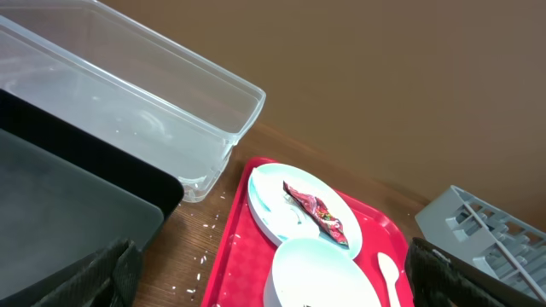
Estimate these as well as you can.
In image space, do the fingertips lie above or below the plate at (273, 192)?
The fingertips appear below the plate at (273, 192) in the image.

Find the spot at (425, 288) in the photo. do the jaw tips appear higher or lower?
In the photo, the jaw tips appear higher than the spot at (425, 288).

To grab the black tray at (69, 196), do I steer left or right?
Should be left.

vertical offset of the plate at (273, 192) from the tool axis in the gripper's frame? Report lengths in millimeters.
For the arm to point straight at the plate at (273, 192), its up/down shift in the gripper frame is 161 millimeters down.

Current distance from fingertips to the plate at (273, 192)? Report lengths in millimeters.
Distance is 320 millimeters.

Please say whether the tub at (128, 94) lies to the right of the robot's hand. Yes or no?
no

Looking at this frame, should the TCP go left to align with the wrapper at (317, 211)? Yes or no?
no

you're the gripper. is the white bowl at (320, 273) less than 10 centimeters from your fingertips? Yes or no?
no

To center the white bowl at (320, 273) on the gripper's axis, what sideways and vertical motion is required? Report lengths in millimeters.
The sideways and vertical offset from the gripper's axis to the white bowl at (320, 273) is 51 millimeters to the right and 174 millimeters down.

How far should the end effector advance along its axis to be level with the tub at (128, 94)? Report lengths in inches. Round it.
8 inches from the fingertips.

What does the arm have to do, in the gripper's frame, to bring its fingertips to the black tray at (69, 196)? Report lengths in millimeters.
It's 194 millimeters to the left, 79 millimeters down and 146 millimeters forward in the gripper's frame.

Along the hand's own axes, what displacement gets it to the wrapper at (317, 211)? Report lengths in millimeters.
The TCP reaches the wrapper at (317, 211) after a tool-frame translation of 64 millimeters to the right, 178 millimeters down and 252 millimeters forward.

